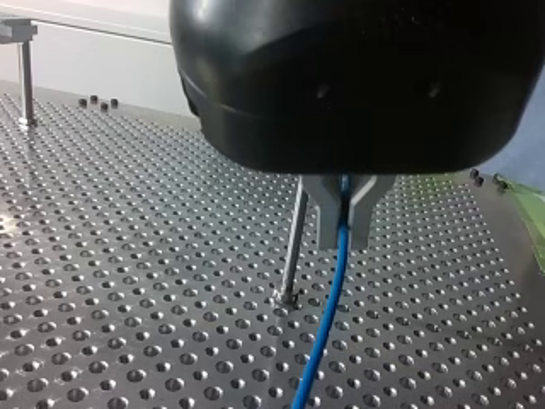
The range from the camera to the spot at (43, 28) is 119.6 cm.
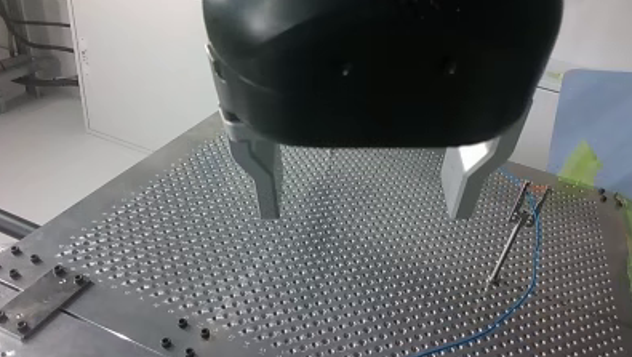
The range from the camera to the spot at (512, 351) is 59.3 cm.
